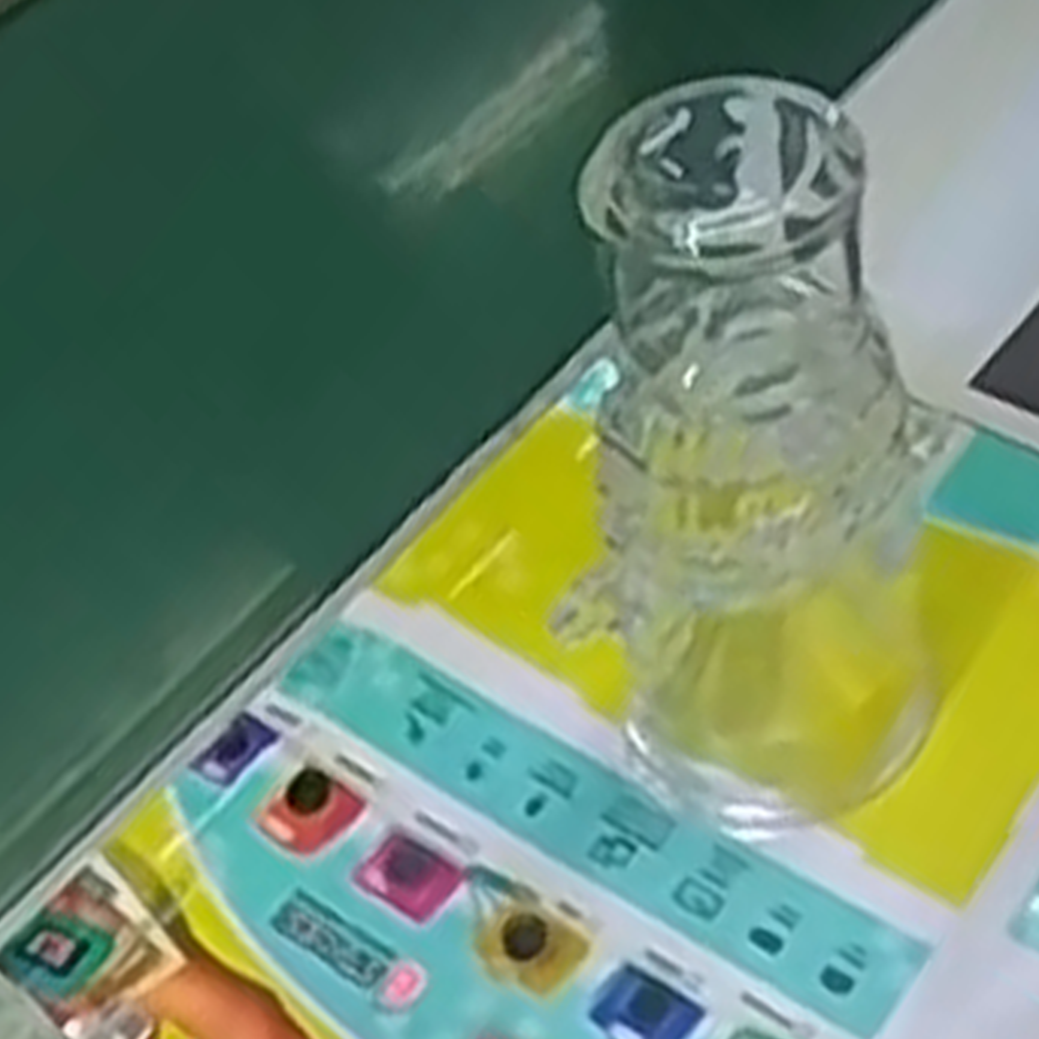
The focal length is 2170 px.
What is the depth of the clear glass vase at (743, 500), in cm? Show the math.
Endpoints: (734, 76), (748, 833)
Physical size ~ 16.4 cm
Size in pixels = sqrt((748 - 734)**2 + (833 - 76)**2) = 757 px
Depth = focal length * physical size / size in pixels = 2170 * 16.4 / 757 = 47.0 cm
